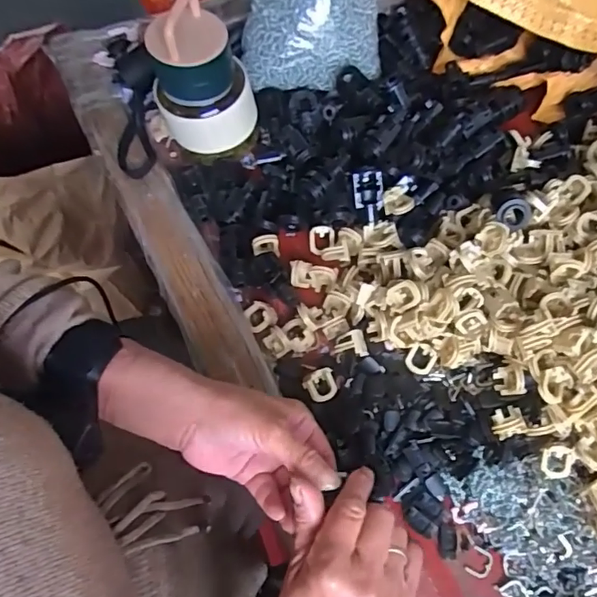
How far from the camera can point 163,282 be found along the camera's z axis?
456 mm

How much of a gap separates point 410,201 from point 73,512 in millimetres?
327

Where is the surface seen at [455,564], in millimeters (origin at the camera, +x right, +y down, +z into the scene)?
(115, 195, 359)

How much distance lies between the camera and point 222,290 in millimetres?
442

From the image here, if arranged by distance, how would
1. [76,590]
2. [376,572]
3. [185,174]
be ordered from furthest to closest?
[185,174], [376,572], [76,590]

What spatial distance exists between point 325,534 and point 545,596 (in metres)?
0.189

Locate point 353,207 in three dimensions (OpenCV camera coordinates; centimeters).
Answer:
(4.9, -7.7, 44.7)

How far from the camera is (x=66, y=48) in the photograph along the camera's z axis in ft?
1.796

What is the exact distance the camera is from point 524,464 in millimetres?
368

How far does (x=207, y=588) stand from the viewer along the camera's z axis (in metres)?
0.365

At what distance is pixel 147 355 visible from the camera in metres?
0.349

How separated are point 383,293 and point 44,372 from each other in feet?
0.786

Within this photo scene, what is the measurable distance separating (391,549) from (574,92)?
17.75 inches

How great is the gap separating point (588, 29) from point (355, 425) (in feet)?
1.323

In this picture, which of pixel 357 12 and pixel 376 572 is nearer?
pixel 376 572

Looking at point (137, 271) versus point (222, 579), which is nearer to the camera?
point (222, 579)

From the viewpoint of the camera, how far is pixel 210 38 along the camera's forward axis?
1.353 feet

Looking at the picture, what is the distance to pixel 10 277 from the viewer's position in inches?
14.22

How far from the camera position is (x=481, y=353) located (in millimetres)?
401

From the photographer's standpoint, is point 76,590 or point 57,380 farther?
point 57,380

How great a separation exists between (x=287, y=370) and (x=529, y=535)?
22.4cm

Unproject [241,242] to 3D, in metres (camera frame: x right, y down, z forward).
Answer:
(-0.047, -0.047, 0.453)

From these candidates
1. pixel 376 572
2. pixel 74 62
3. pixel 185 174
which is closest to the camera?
pixel 376 572
